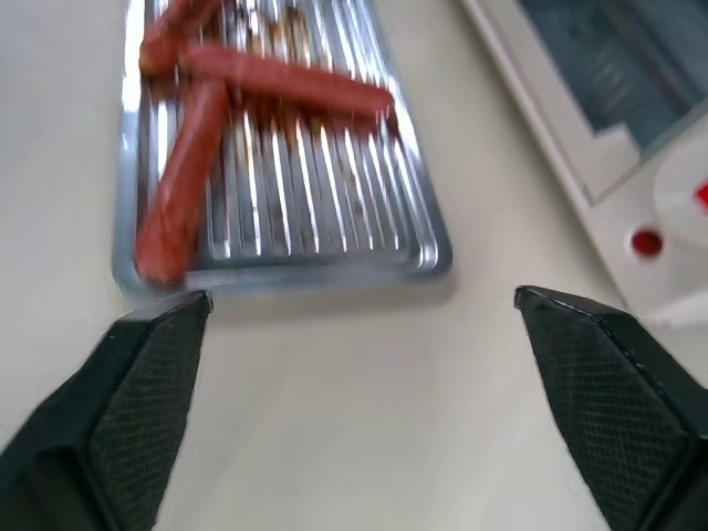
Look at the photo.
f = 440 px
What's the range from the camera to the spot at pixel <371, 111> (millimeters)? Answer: 230 millimeters
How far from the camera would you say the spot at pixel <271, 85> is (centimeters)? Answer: 21.0 centimeters
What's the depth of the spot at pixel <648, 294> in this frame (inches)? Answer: 7.3 inches
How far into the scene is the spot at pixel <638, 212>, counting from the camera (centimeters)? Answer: 18.0 centimeters
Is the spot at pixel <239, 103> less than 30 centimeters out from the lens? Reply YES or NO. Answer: YES
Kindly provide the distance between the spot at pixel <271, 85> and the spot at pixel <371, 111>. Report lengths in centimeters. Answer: 5.3 centimeters
